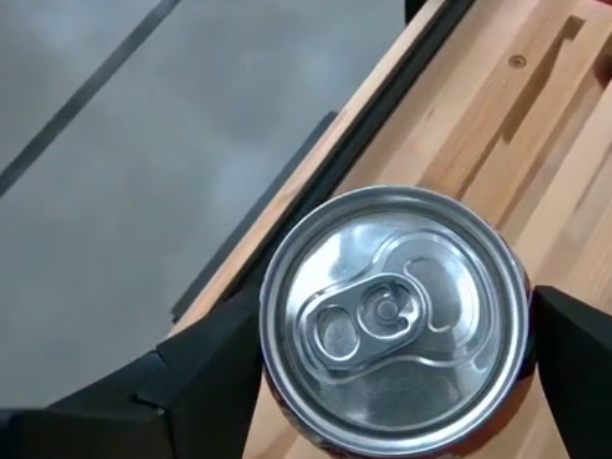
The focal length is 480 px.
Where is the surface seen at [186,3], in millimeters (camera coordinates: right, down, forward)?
(-426, -813, 1756)

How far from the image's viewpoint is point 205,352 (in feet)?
0.247

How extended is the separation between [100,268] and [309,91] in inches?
32.30

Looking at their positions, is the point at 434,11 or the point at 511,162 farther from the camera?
the point at 434,11

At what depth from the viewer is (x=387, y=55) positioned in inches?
17.89

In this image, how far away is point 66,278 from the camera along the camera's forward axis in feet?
4.846

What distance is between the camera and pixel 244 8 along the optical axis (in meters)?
1.685

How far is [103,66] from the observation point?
5.699 feet

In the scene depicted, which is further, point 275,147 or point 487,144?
point 275,147

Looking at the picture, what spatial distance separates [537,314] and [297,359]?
4.9 cm

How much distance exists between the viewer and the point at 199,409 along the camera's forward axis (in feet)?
0.227

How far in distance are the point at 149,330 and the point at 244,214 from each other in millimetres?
414

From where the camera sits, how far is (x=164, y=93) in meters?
1.634

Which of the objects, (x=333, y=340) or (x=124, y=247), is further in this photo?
(x=124, y=247)

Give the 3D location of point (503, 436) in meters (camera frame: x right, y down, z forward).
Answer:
(0.081, 0.084, 0.186)

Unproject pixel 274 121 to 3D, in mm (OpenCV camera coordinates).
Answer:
(-94, -335, 1494)

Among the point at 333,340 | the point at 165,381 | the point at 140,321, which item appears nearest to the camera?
the point at 165,381

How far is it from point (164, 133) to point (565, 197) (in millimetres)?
1510

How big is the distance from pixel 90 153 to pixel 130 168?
165 millimetres

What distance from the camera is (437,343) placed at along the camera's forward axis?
0.292ft

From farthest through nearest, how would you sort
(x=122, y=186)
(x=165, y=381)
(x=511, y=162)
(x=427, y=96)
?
1. (x=122, y=186)
2. (x=427, y=96)
3. (x=511, y=162)
4. (x=165, y=381)

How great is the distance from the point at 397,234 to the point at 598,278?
0.484 feet

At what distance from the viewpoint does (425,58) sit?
0.439m
